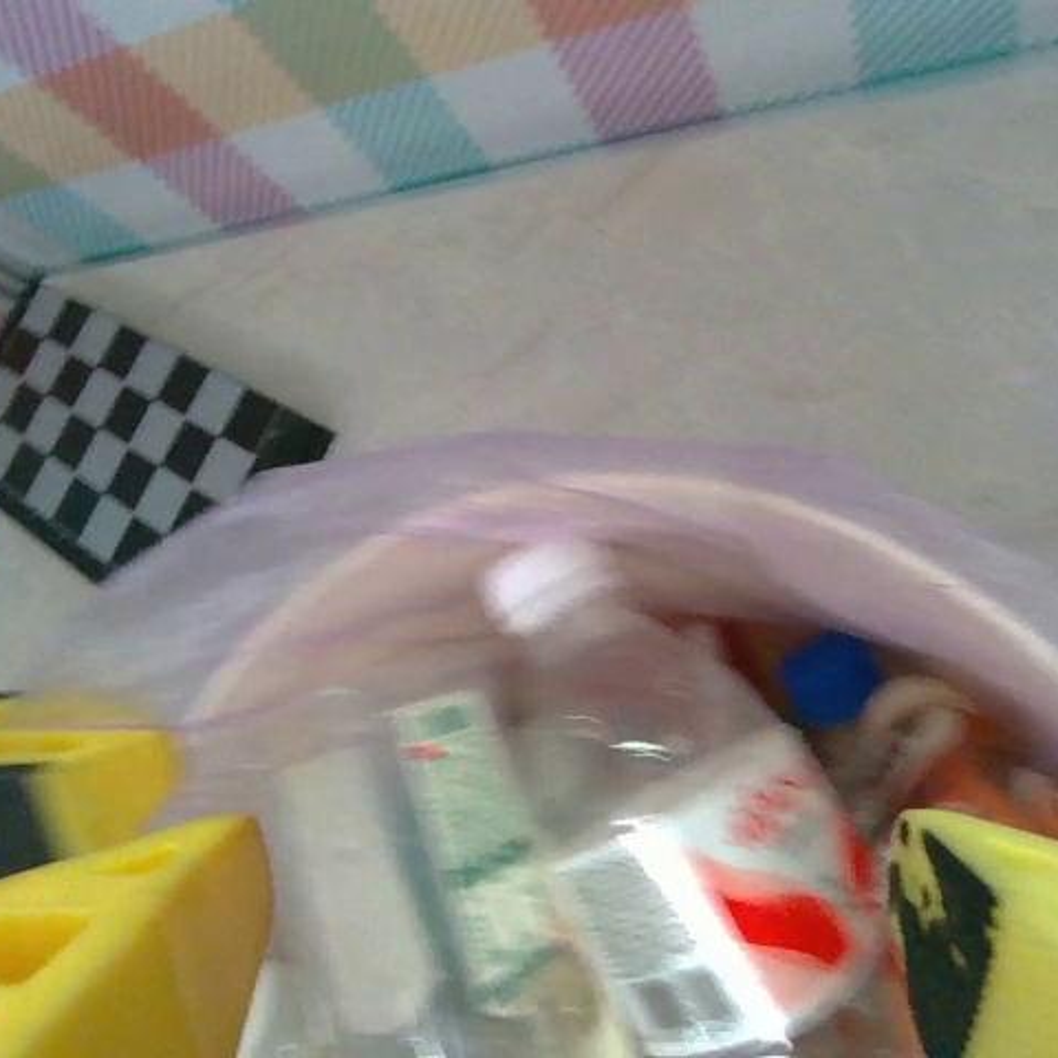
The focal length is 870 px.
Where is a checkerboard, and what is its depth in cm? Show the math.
Location: (113, 441)
Edge pixels: (72, 562), (184, 353)
Span in the image = √((184 − 72)² + (562 − 353)²) = 237 px
Physical span ≈ 17.8 cm
Distance = focal length × physical span / span in the image = 870 × 17.8 / 237 = 65.3 cm
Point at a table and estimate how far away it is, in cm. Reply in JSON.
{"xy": [860, 289], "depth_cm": 49.7}
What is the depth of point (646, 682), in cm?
20.8
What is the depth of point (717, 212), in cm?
54.6
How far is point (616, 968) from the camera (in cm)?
19.2
